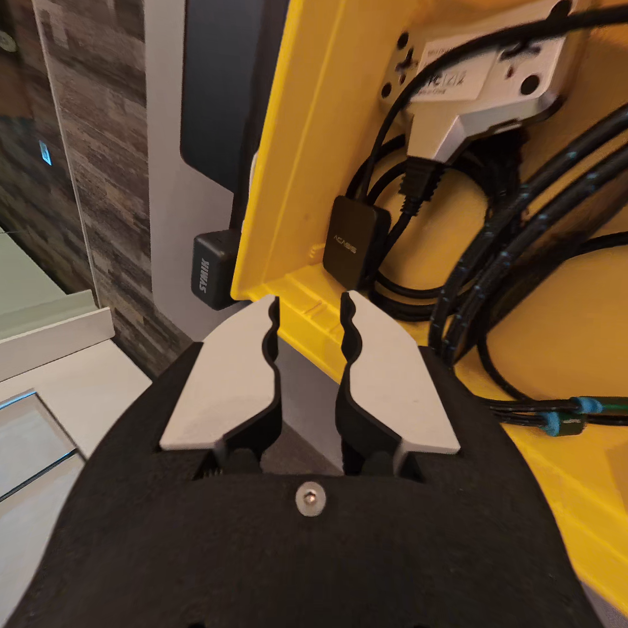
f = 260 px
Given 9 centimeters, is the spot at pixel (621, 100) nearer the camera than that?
no

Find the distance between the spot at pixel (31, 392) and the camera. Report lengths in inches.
88.9 inches

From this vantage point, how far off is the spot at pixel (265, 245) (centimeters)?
18.0 centimeters

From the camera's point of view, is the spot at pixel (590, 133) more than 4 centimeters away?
yes

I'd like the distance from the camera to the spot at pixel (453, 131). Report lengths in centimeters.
13.6 centimeters

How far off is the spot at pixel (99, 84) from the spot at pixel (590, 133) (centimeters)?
222.0 centimeters

